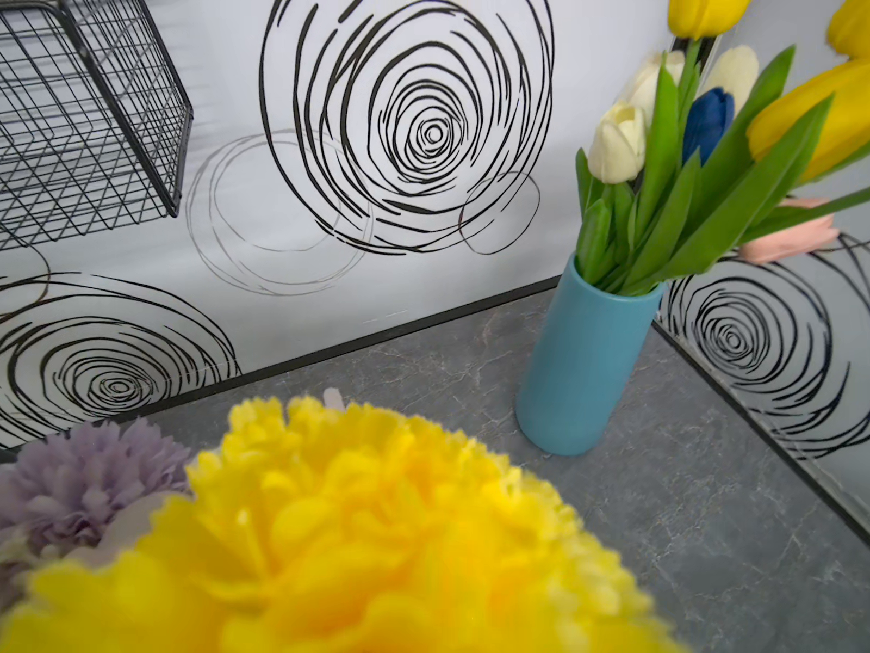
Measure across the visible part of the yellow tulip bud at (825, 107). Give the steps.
Real size: about 3.2 cm
Opposite edges: (809, 81), (853, 152)
Size in the image = sqrt((853 - 809)^2 + (152 - 81)^2) = 84 px
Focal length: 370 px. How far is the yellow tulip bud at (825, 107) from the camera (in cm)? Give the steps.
Depth = focal length * real size / size in the image = 370 * 3.2 / 84 = 14.1 cm
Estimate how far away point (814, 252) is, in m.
0.378
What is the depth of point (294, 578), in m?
0.060
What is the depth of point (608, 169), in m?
0.222
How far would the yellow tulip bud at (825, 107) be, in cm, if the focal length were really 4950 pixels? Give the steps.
Depth = focal length * real size / size in the image = 4950 * 3.2 / 84 = 188.6 cm
